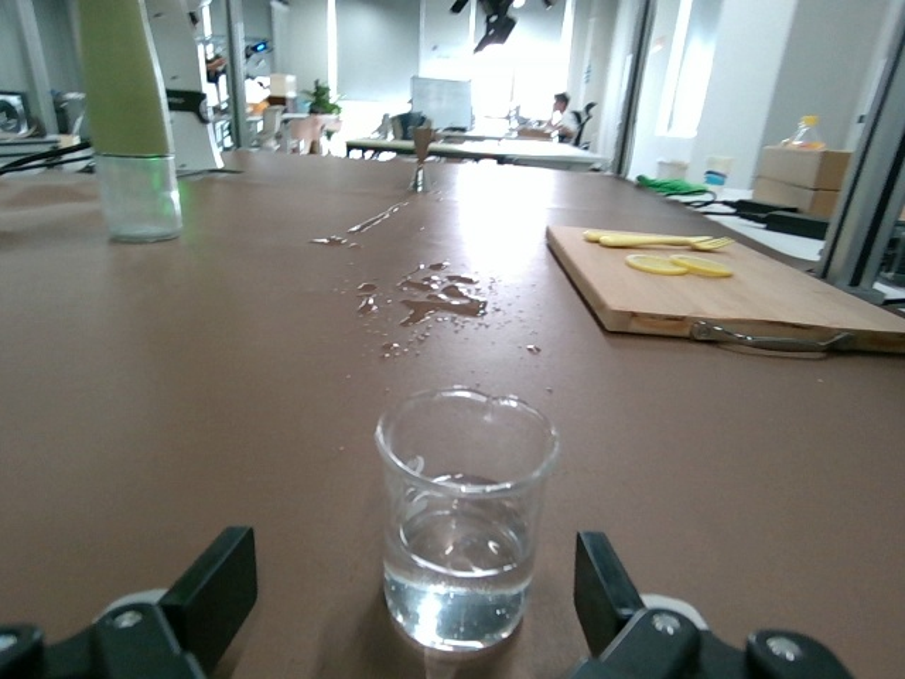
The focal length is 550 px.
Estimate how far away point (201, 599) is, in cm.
11.6
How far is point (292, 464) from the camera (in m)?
0.23
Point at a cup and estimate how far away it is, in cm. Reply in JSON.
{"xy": [470, 456], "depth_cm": 23.9}
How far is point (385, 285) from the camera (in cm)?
46.8
